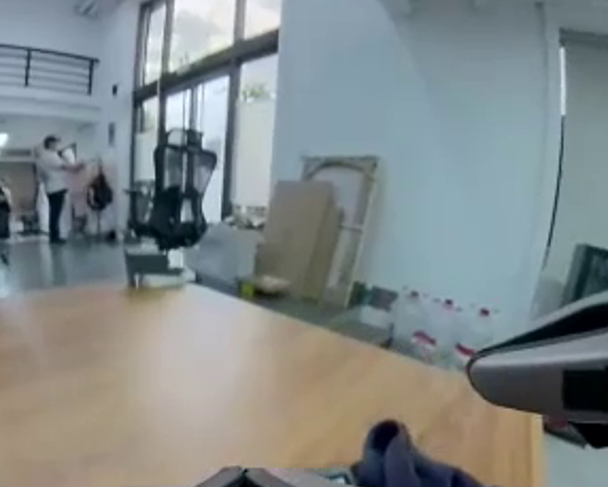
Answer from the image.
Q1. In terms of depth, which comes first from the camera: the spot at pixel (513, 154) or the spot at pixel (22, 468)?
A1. the spot at pixel (22, 468)

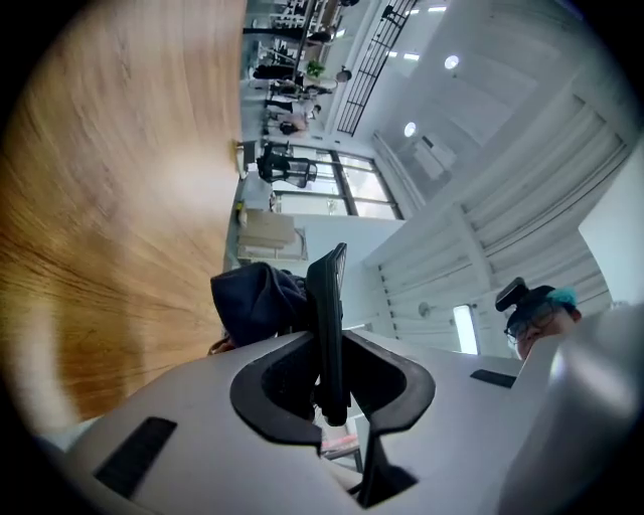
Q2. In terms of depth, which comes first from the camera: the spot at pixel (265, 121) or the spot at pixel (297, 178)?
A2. the spot at pixel (297, 178)

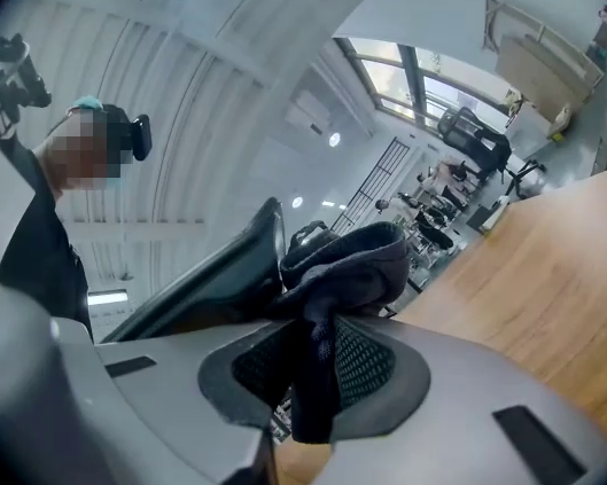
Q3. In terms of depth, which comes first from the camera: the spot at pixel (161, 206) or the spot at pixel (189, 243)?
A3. the spot at pixel (161, 206)

